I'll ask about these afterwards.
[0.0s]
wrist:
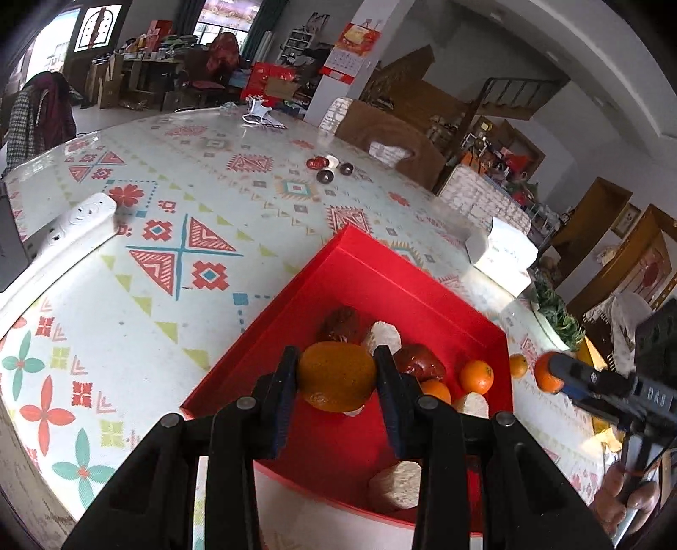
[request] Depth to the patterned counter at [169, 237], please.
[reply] 20.1 cm
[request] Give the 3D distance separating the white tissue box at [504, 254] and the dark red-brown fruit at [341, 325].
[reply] 38.9 cm
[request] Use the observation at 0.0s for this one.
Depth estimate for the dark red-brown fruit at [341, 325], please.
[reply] 18.7 cm
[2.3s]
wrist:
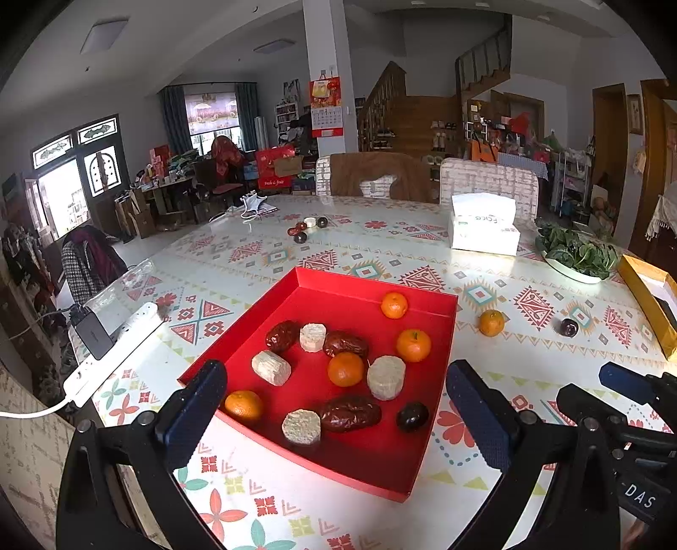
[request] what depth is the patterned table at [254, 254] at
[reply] 51.7 cm
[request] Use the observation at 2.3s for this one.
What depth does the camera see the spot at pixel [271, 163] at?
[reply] 257.0 cm
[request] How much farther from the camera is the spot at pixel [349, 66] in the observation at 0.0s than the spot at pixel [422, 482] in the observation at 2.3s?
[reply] 163.7 cm
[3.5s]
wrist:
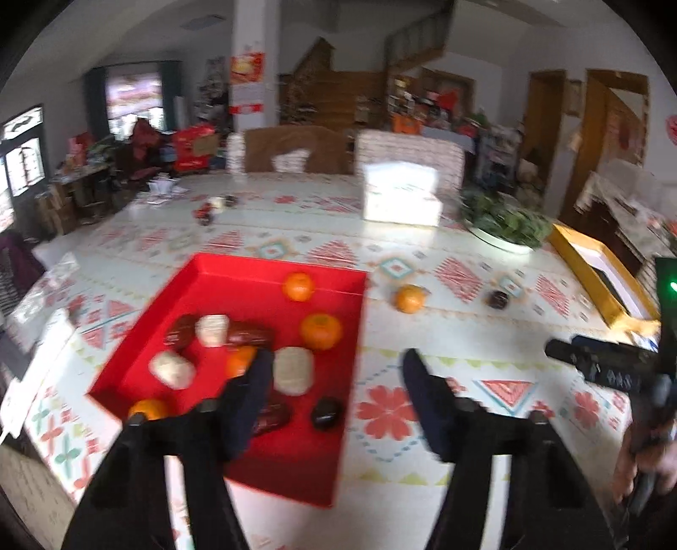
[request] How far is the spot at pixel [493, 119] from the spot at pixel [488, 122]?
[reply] 13.5 cm
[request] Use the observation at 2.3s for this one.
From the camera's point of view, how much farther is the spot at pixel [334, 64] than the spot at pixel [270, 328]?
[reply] 157.3 cm
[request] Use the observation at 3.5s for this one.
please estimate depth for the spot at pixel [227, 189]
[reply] 61.5 cm
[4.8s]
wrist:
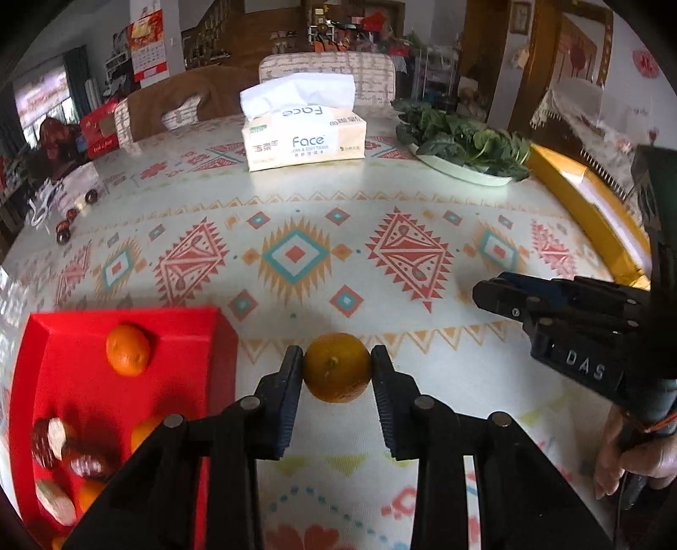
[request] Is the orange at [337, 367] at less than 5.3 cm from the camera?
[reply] no
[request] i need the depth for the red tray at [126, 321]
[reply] 12.6 cm
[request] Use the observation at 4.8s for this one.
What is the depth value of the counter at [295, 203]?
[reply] 23.5 cm
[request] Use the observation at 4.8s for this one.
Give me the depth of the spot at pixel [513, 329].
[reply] 16.0 cm
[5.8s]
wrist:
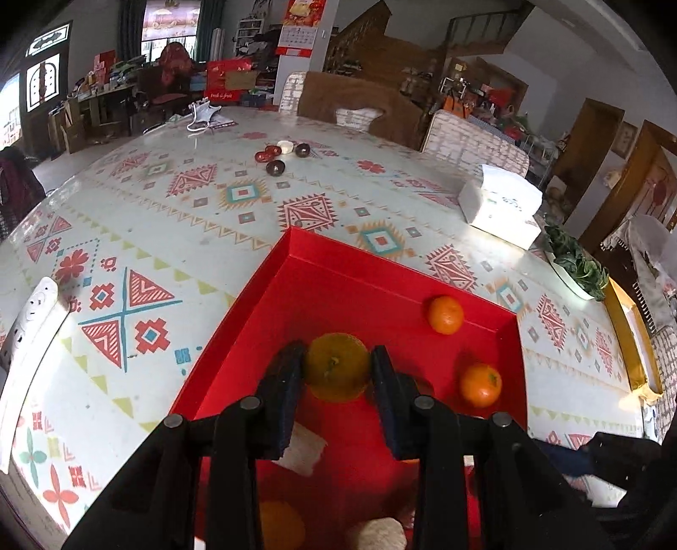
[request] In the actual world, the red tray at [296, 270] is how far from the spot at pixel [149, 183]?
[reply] 27.8 cm
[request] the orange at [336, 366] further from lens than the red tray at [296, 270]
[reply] no
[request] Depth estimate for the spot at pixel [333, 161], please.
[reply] 41.1 cm
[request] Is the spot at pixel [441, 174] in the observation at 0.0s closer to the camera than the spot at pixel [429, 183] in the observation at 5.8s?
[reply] no
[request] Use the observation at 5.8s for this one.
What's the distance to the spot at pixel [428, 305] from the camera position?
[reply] 23.1 cm
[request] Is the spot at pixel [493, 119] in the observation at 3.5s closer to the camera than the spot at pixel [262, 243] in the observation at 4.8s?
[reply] no
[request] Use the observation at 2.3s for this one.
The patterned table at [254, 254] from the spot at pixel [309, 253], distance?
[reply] 12.1 cm
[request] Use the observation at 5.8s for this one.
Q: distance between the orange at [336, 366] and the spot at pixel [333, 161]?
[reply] 39.1 cm
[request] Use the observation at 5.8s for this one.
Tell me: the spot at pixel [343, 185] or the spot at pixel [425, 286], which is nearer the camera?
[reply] the spot at pixel [425, 286]
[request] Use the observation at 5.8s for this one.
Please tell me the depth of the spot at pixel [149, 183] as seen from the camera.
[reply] 28.4 cm
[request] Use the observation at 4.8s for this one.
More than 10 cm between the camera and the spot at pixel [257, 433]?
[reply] no
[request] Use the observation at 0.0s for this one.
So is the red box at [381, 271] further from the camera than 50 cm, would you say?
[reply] no
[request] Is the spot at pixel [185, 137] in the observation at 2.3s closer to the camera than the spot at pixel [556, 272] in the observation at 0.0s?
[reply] no
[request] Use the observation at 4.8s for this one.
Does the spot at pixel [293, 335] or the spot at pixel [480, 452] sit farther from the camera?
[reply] the spot at pixel [293, 335]
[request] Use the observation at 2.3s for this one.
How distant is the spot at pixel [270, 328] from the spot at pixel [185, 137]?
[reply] 571.1 cm
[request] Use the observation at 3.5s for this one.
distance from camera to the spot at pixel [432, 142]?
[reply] 81.0 cm
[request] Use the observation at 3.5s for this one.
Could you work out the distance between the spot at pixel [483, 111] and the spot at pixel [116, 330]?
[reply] 514.6 cm
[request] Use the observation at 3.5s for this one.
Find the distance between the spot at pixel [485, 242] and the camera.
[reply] 43.2 cm
